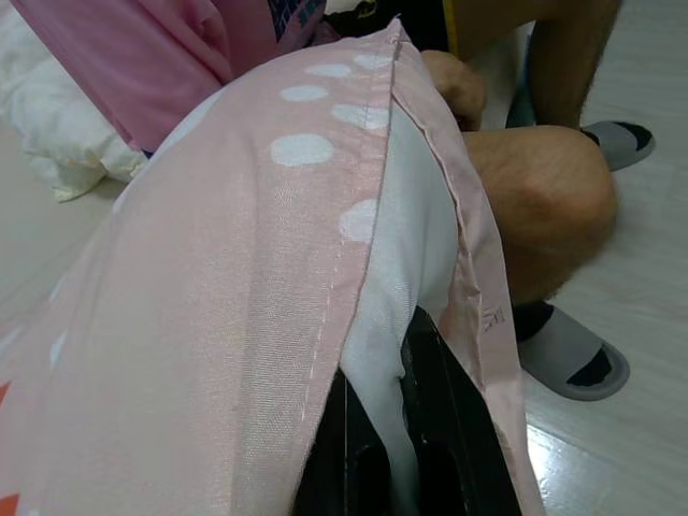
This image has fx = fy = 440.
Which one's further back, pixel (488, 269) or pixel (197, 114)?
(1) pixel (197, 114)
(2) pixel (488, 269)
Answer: 1
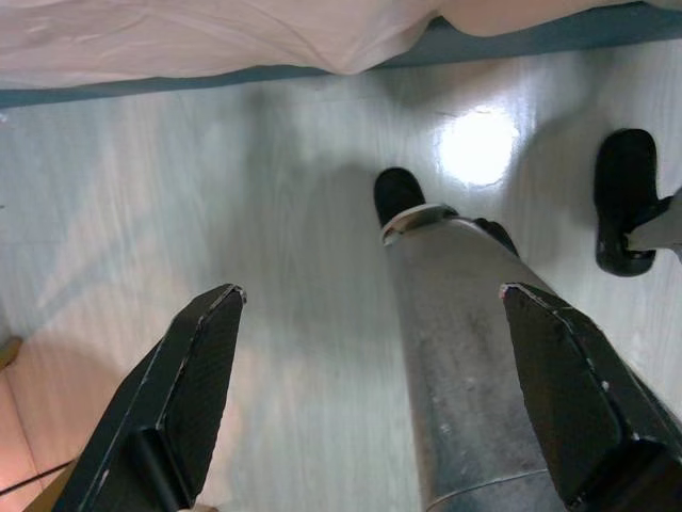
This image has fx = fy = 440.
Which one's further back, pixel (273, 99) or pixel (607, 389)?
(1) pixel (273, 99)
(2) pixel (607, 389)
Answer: 1
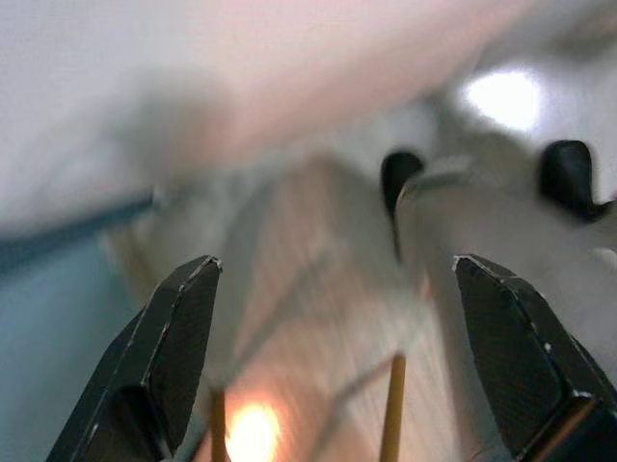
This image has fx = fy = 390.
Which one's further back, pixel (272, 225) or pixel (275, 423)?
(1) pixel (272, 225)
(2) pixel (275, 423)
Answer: 2
